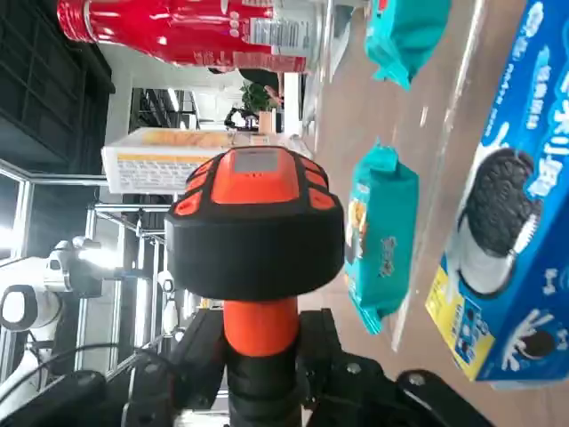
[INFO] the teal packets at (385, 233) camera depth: 0.216 m.
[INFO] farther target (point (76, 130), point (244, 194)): Point (76, 130).
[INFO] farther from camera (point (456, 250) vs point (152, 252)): Point (152, 252).
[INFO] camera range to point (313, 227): 0.091 m.
